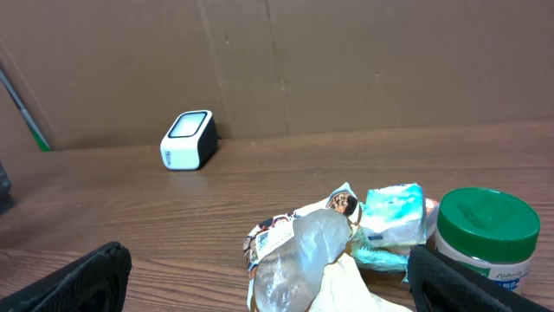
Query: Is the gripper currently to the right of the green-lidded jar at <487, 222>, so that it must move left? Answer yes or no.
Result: no
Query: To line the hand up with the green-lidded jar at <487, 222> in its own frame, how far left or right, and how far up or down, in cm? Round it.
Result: 16 cm right, 6 cm down
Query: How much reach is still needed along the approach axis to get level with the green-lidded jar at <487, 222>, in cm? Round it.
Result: 10 cm
